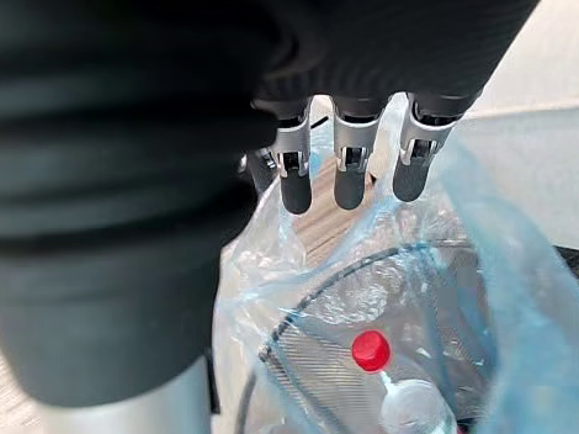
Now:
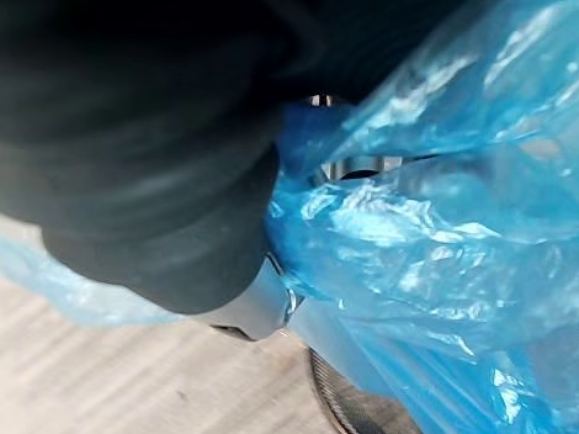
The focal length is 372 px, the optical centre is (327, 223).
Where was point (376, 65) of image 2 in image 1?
moved
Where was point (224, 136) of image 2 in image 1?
on the gripper
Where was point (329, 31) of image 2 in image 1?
on the gripper
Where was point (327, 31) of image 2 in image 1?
on the gripper
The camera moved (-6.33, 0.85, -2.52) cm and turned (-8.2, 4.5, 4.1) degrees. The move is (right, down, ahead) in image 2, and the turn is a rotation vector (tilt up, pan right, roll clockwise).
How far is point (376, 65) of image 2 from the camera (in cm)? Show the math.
Same point in image 1: it moved, so can't triangulate
Depth by eye ≈ 7.7 cm
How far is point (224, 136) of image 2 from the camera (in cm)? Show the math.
Same point in image 1: it moves with the camera, so can't triangulate
Depth by eye ≈ 6.3 cm
